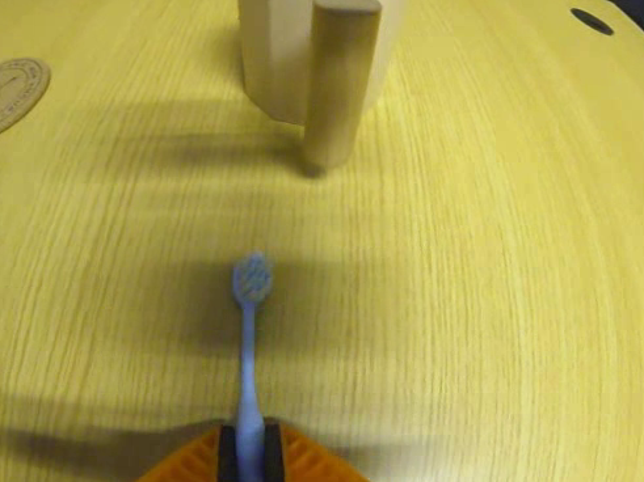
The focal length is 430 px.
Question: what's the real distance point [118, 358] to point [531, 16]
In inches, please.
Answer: 19.2 in

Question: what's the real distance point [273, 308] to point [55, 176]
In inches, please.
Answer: 5.9 in

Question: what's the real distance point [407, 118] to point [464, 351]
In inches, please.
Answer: 6.0 in

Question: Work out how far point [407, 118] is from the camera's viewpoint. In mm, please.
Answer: 243 mm

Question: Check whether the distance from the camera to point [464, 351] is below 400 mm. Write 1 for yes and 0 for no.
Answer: 1

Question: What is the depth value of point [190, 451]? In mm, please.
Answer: 115 mm

